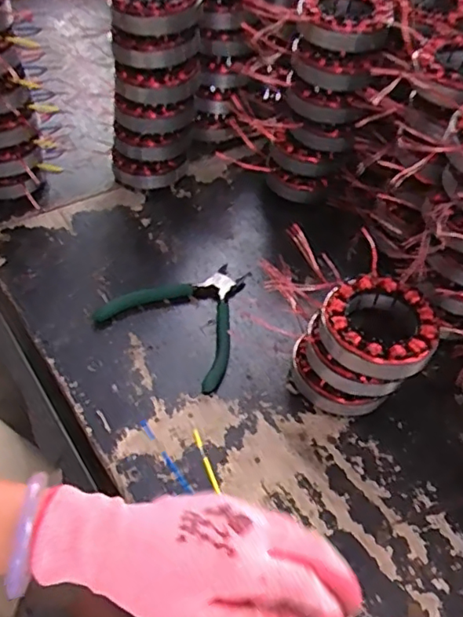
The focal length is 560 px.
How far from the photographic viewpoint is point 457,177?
1.481 feet

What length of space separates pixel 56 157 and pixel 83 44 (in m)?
0.121

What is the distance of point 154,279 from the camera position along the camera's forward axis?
0.569 m

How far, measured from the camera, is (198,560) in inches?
11.08

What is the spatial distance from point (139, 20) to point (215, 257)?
0.229 m

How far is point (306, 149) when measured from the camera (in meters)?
0.621

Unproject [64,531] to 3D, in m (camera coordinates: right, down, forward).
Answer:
(-0.091, 0.122, 0.293)

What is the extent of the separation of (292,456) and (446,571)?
0.136m

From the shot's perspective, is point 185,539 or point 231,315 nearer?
point 185,539

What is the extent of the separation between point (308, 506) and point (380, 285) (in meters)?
0.183

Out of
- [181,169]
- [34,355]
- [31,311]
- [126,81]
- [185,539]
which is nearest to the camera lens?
[185,539]

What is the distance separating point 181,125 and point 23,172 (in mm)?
176

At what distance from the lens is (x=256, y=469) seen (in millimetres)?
431

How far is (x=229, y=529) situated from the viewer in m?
0.290

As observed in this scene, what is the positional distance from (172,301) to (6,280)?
6.62 inches

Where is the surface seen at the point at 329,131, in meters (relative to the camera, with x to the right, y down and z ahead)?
(0.101, -0.182, 0.604)

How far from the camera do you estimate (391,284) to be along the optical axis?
451 millimetres

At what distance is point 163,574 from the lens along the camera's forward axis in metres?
0.284

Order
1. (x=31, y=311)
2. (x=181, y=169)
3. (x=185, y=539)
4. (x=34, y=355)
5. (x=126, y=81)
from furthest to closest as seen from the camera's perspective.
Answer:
1. (x=34, y=355)
2. (x=181, y=169)
3. (x=126, y=81)
4. (x=31, y=311)
5. (x=185, y=539)

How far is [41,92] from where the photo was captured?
586 mm

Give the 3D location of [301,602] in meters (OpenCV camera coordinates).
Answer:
(0.037, 0.154, 0.281)

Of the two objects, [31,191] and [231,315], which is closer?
[231,315]
